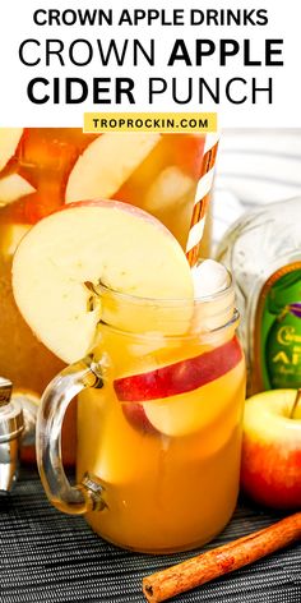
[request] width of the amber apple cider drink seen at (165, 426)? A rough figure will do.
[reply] approximately 7cm
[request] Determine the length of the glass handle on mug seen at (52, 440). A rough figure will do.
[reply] approximately 6cm
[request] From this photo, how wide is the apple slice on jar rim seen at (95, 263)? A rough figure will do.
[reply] approximately 8cm
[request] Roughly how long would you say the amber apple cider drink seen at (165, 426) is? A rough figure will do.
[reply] approximately 11cm
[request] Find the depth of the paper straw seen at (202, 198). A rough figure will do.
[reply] approximately 69cm
